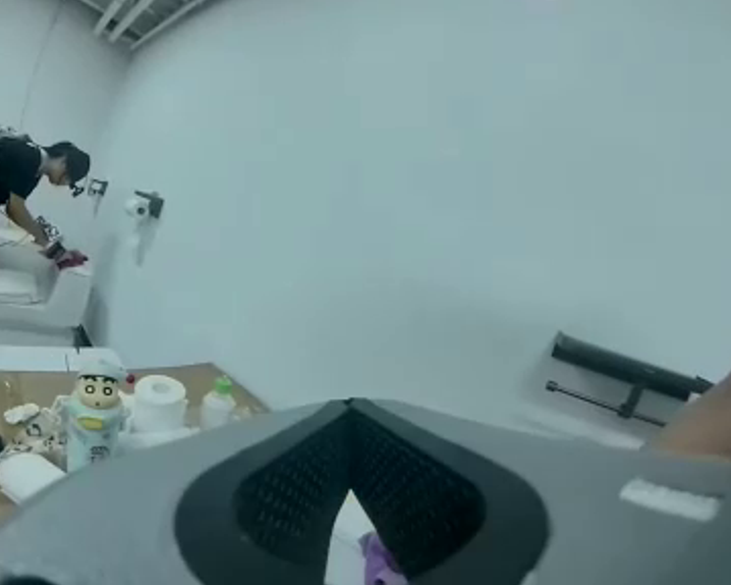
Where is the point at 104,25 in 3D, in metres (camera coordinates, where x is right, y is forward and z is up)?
(-2.497, 1.662, 2.487)

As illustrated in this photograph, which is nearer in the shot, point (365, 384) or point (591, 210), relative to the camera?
point (591, 210)

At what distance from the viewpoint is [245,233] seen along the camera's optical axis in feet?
3.08

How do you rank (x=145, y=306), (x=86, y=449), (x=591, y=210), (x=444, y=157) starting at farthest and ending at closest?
(x=145, y=306) → (x=444, y=157) → (x=591, y=210) → (x=86, y=449)

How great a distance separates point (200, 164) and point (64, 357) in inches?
36.52

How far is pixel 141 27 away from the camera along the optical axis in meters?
1.88

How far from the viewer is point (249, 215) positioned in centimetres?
93.9

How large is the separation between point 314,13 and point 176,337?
4.624 feet

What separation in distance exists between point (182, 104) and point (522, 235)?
5.747ft

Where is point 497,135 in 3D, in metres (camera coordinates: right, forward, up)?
(0.296, 0.595, 0.335)

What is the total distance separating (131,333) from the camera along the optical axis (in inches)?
50.80

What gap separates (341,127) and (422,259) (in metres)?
0.46

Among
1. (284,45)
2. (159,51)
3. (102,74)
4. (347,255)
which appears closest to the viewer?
(347,255)

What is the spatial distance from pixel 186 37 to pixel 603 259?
100.97 inches

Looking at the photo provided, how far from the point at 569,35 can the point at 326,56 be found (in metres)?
0.74

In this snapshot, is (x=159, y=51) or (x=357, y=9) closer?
(x=357, y=9)

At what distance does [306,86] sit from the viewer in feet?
2.88

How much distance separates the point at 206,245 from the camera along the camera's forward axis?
40.93 inches

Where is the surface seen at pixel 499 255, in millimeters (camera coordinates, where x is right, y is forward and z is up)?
(269, 590, 68)

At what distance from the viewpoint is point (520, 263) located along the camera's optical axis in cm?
57.0

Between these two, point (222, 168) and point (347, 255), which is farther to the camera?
point (222, 168)

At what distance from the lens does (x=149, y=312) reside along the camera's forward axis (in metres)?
1.21

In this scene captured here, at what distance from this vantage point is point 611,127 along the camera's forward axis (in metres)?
0.48
